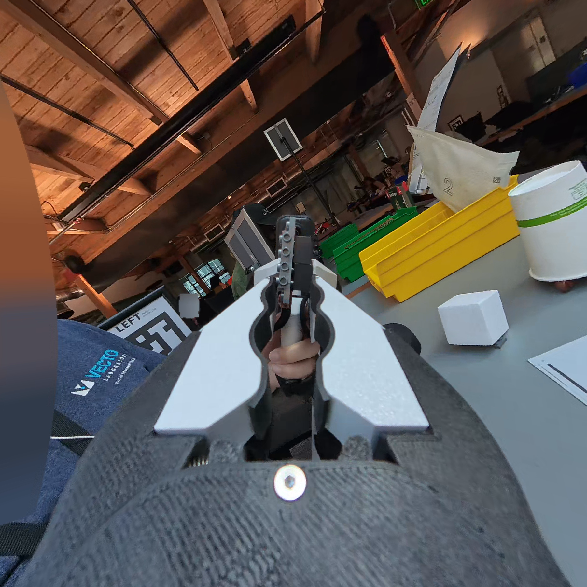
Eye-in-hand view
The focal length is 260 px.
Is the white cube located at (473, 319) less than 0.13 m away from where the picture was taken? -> no
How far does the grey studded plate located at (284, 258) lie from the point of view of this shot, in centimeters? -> ~14.6 cm
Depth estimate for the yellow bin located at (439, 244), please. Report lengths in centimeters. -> ~49.7 cm
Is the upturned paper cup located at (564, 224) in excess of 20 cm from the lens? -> yes
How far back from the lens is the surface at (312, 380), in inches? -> ~10.3 in
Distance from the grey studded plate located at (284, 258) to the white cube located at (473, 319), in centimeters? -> ~25.8 cm
